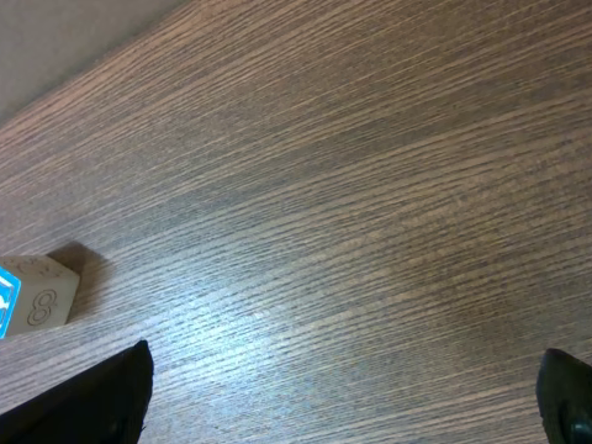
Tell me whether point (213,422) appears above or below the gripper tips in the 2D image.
Below.
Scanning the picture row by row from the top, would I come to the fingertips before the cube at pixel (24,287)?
No.
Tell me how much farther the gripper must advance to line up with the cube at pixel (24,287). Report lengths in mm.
Roughly 76mm.
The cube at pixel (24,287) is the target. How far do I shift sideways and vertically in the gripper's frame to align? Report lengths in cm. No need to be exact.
14cm left, 3cm down.
